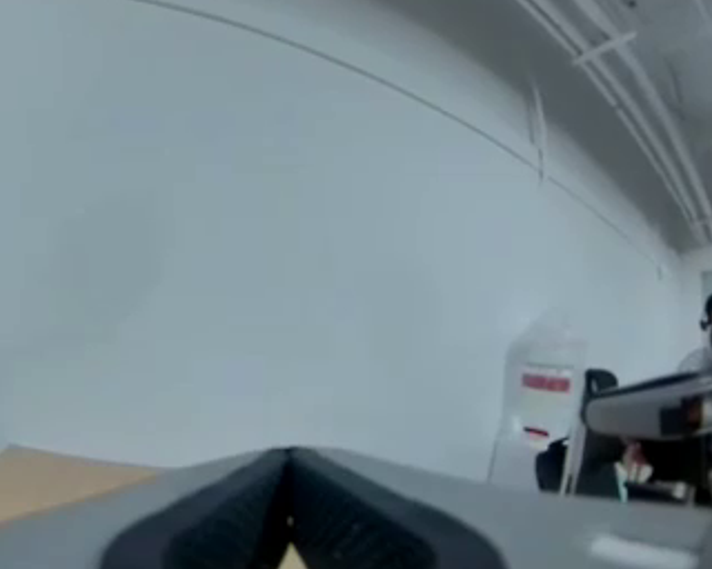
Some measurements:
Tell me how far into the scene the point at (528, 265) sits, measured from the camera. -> The depth is 153.7 centimetres.
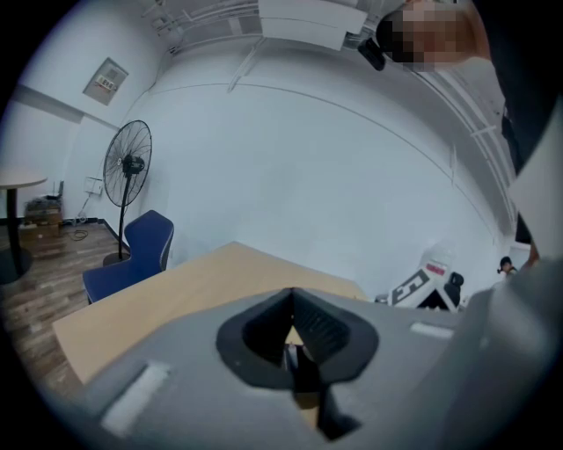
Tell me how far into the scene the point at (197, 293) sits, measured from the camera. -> The depth is 33.0 centimetres.
